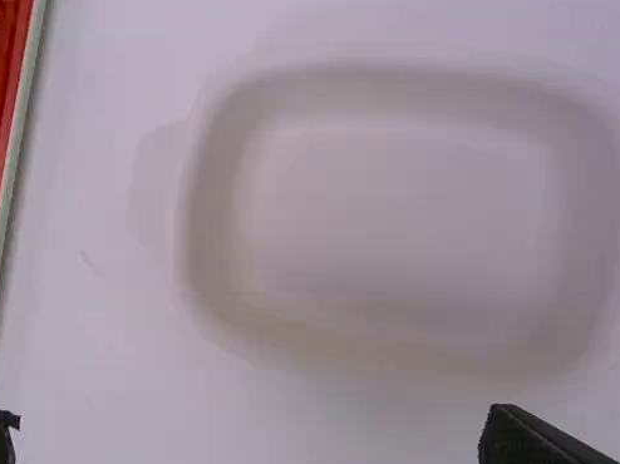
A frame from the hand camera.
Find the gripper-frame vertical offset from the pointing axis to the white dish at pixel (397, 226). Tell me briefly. Move 0.8 inches down.
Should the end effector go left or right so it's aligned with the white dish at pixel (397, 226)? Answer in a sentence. The lateral correction needed for the white dish at pixel (397, 226) is to the right.
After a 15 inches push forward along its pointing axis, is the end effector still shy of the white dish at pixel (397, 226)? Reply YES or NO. NO.
